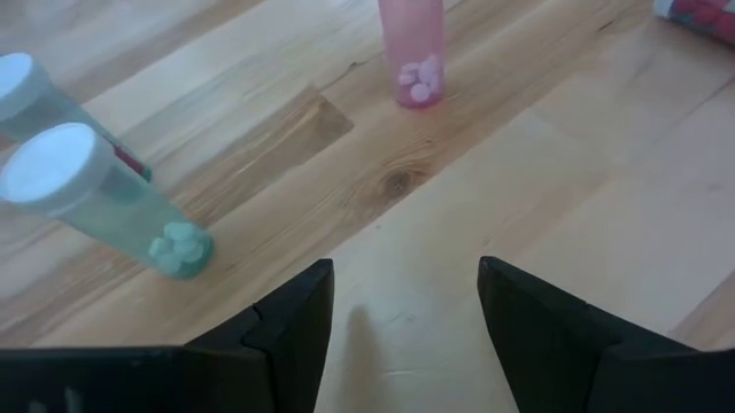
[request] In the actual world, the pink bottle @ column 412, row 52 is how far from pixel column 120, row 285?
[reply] 14.8 centimeters
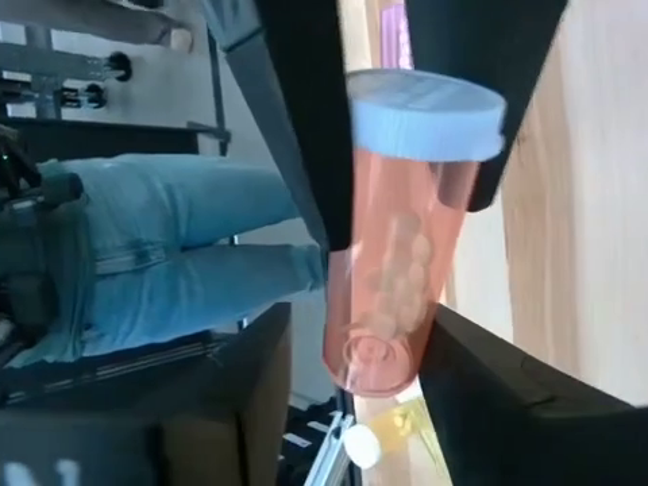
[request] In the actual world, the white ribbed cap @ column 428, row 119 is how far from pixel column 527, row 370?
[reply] 4.2 centimeters
